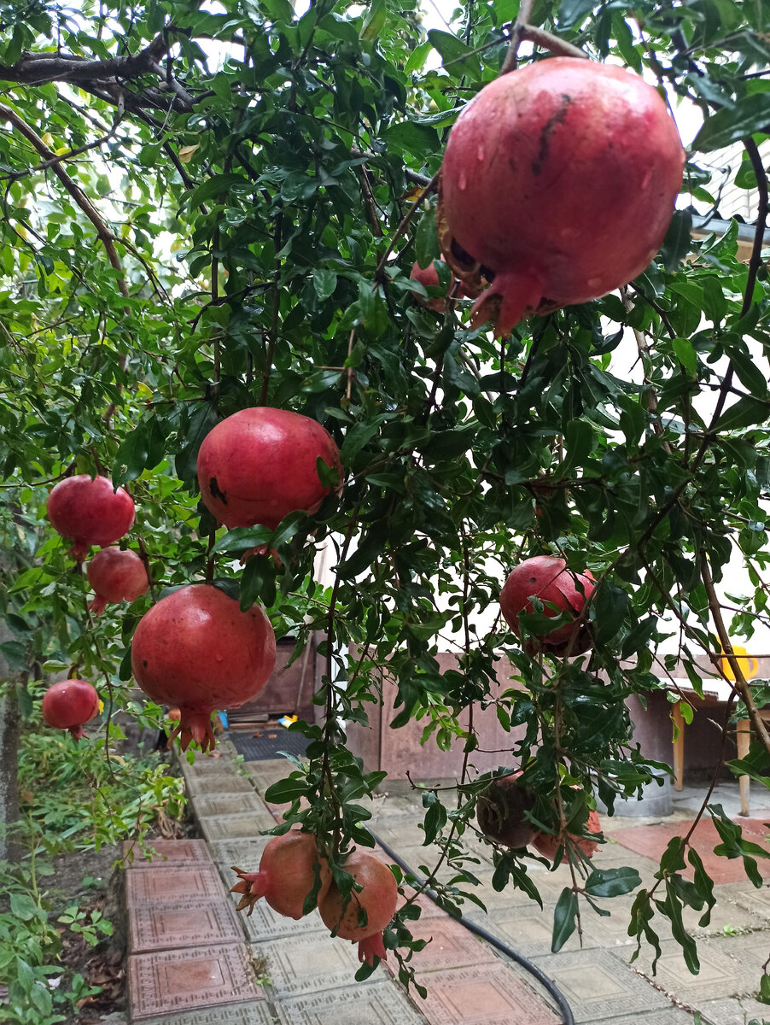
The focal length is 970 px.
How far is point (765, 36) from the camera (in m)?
0.40
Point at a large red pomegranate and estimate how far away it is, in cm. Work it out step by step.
Location: (557, 186)
Opposite edges: (473, 313), (631, 73)
Size in pixels = sqrt((631 - 473)**2 + (313 - 73)**2) = 287 px
Physical size ~ 11.0 cm
Distance = focal length * physical size / size in pixels = 970 * 11.0 / 287 = 37.2 cm
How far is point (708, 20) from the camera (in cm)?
40.7
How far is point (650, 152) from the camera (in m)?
0.37
